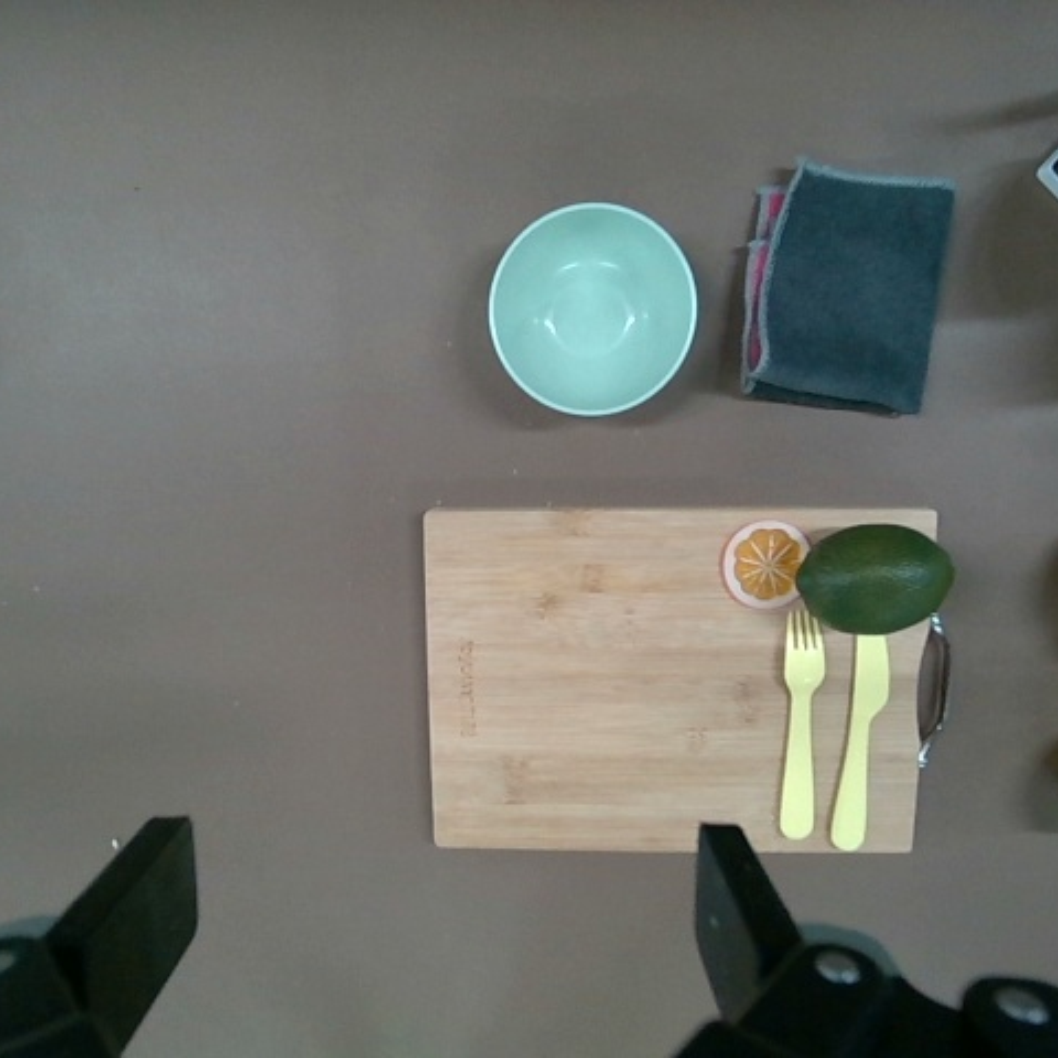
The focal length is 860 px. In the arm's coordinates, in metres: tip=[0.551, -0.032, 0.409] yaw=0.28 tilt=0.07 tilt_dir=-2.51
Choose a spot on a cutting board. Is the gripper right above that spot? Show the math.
Cutting board: at (616, 673)
Where the gripper would land: (529, 538)
Offset right in the image ≈ 0.058 m
Offset up in the image ≈ -0.092 m
Image right, in the arm's axes = (cos(yaw), sin(yaw)) = (cos(0.28), sin(0.28)) = (0.961, 0.276)
Image up, in the arm's axes = (-sin(yaw), cos(yaw)) = (-0.276, 0.961)
Move = offset right · image right + offset up · image up = 0.058 · (0.961, 0.276) + (-0.092) · (-0.276, 0.961) = (0.081, -0.072) m
Goal = tip + move = (0.551, -0.032) + (0.081, -0.072) = (0.632, -0.104) m
Length of the move = √(0.081² + (-0.072)²) = 0.108 m
Lined up (within 0.02 m)? 0.108 ≥ 0.02, so no
